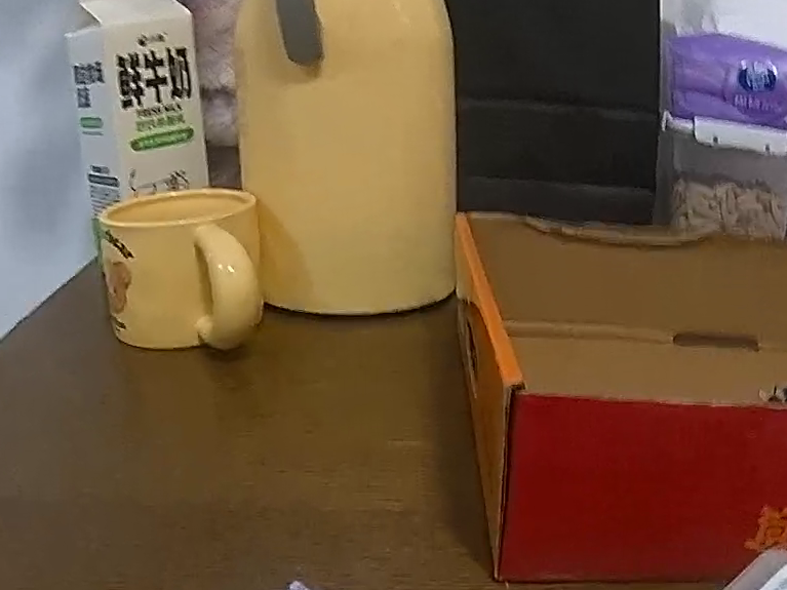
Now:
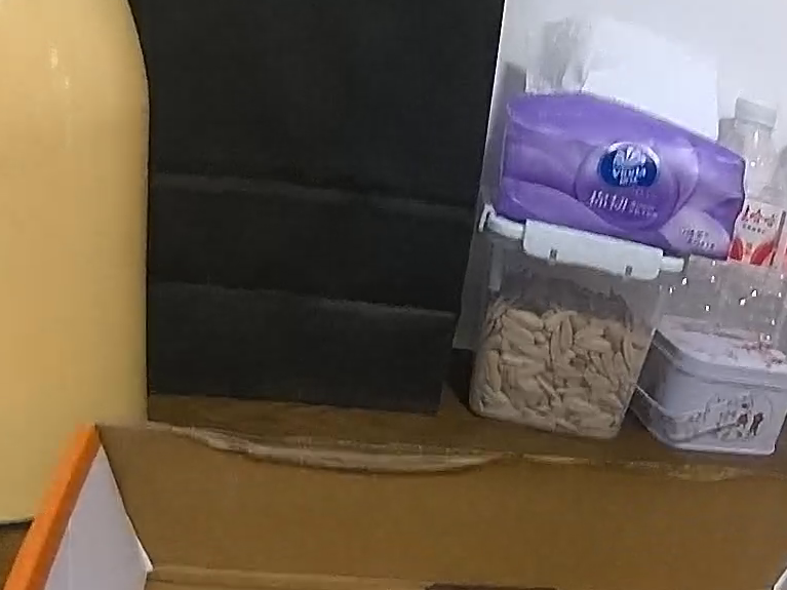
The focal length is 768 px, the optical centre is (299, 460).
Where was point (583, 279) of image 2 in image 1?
[737, 169]
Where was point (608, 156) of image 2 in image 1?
[743, 71]
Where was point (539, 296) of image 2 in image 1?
[708, 178]
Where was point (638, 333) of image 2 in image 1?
[780, 199]
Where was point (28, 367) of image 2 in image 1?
[396, 199]
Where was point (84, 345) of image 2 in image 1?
[429, 188]
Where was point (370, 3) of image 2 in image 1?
out of view
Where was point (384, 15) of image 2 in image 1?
out of view
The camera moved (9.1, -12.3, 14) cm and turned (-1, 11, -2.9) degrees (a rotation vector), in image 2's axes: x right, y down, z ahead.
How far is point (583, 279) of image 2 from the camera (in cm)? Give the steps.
Same point in image 1: (737, 169)
Lens distortion: too large to triangulate
Estimated depth ≈ 39.0 cm
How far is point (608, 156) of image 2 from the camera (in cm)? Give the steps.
Same point in image 1: (743, 71)
Lens distortion: too large to triangulate
Estimated depth ≈ 35.2 cm
